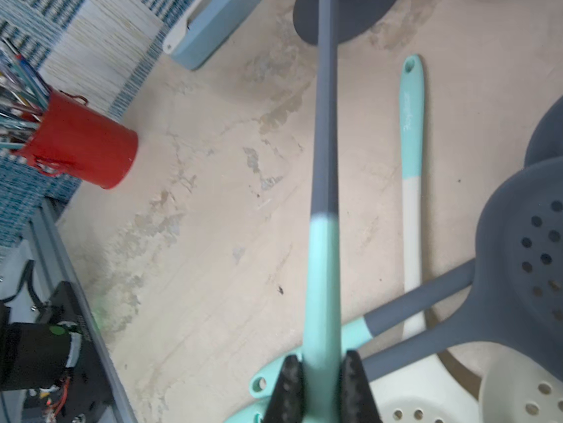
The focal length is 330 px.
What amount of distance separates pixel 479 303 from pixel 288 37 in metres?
0.33

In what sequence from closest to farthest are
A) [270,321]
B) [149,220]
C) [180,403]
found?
[270,321] → [180,403] → [149,220]

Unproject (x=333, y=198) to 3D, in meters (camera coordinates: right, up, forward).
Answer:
(0.017, 0.004, 0.106)

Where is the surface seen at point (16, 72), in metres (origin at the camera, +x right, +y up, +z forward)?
(-0.304, 0.151, 0.416)

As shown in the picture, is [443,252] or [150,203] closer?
[443,252]

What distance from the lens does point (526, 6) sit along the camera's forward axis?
233 millimetres

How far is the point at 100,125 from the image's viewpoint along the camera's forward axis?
0.48 metres

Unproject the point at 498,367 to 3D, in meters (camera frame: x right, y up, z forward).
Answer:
(0.118, -0.079, 0.175)

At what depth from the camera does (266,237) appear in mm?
322

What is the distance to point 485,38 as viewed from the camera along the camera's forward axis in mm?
247

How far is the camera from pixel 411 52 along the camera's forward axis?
0.28 metres

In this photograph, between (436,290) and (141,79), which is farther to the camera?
(141,79)

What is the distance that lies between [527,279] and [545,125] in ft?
0.28

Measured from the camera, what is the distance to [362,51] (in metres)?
0.32

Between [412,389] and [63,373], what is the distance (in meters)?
0.39

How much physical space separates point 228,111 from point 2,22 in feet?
1.22

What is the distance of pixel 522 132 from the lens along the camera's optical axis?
21.4 centimetres

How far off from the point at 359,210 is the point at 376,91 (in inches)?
4.21

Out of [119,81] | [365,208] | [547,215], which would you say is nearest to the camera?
[547,215]

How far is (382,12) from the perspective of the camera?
1.022 ft

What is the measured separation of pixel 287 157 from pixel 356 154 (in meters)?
0.07

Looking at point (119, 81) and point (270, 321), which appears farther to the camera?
point (119, 81)

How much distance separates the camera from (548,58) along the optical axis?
0.706 feet
